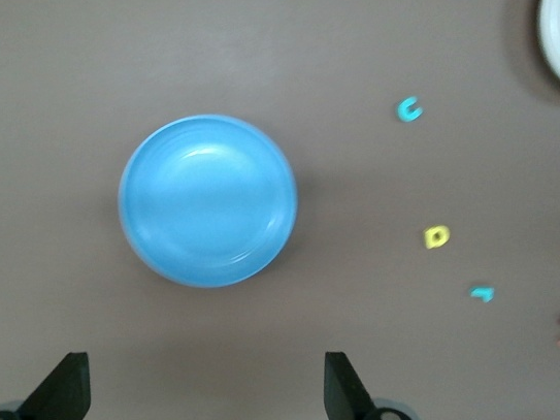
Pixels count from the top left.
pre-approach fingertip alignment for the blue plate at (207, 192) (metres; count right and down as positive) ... [-0.020, -0.056]
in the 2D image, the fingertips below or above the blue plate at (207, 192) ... below
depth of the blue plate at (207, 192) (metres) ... 0.469
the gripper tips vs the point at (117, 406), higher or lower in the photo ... higher
